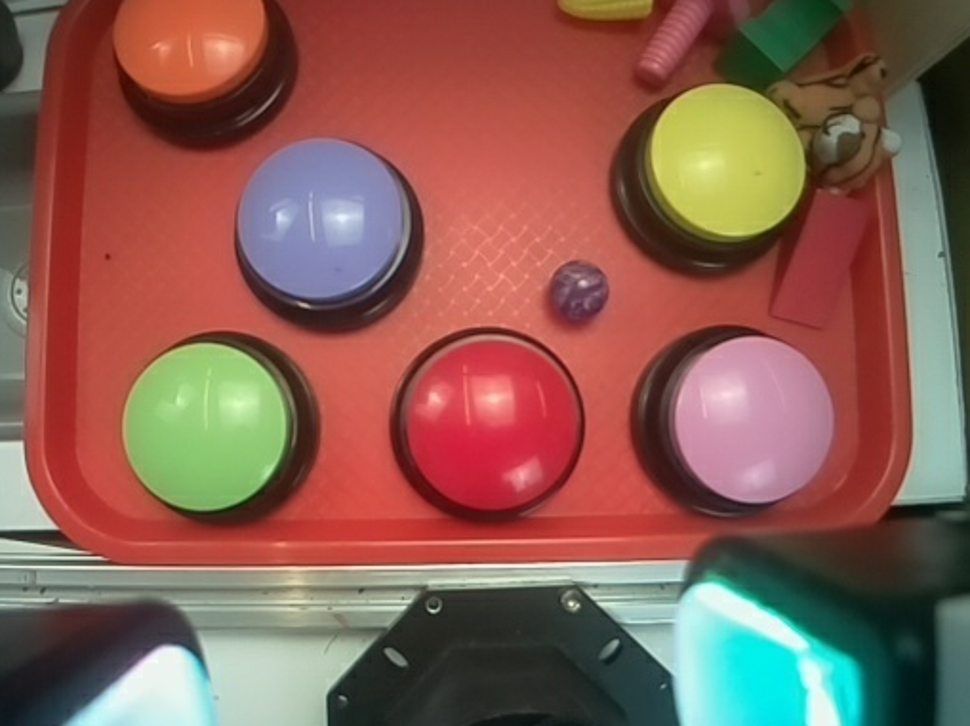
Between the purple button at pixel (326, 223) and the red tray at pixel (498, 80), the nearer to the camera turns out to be the purple button.
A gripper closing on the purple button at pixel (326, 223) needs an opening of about 7.4 cm.
